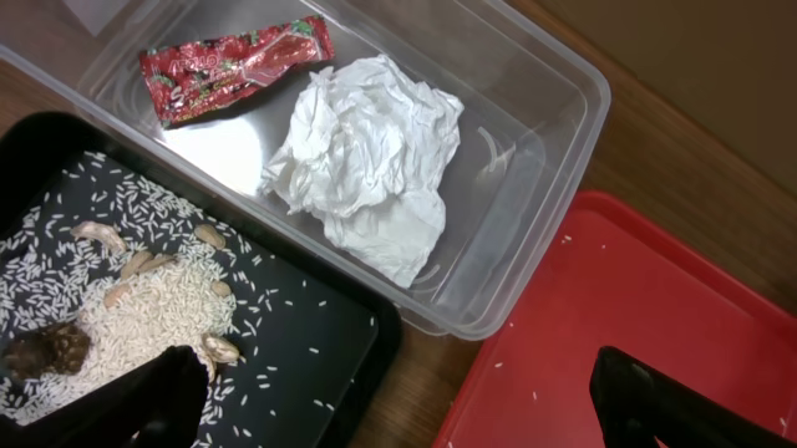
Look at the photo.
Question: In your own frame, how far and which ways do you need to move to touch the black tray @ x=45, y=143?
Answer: Left 22.7cm / up 0.6cm / forward 18.3cm.

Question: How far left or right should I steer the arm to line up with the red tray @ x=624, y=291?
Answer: Right 19.1cm.

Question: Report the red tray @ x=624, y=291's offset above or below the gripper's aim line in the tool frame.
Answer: Down 12.8cm.

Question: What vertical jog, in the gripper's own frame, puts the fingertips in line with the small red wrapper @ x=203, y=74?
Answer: Up 4.3cm.

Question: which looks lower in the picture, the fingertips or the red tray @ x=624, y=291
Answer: The fingertips.

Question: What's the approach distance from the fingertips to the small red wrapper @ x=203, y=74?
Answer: 23.8cm.

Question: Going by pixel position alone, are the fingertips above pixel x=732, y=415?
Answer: Yes.

